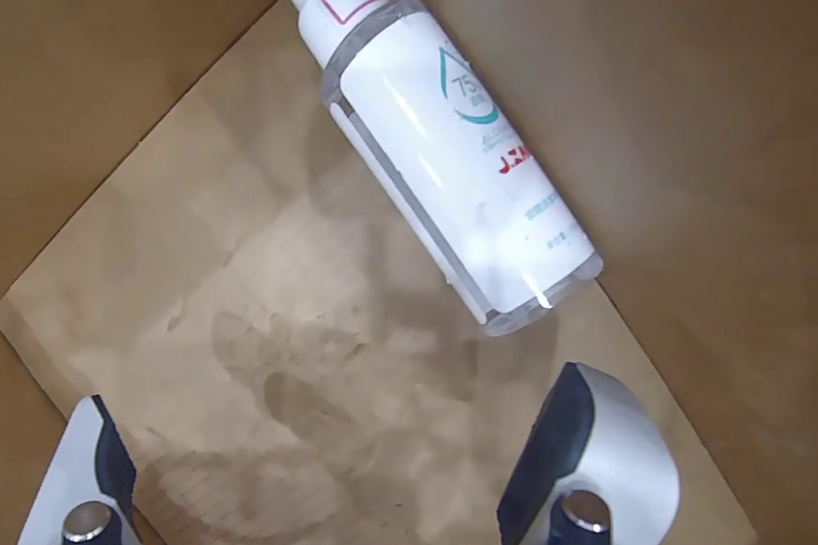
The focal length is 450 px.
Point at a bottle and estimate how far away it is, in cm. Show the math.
Pixel: (408, 100)
Endpoints: (360, 154), (474, 74)
Apparent span = sqrt((474 - 360)^2 + (154 - 74)^2) = 139 px
True span: about 3.9 cm
Depth = focal length * true span / apparent span = 450 * 3.9 / 139 = 12.6 cm
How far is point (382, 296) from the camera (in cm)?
17.4
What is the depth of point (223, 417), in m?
0.195
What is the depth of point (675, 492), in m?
0.079
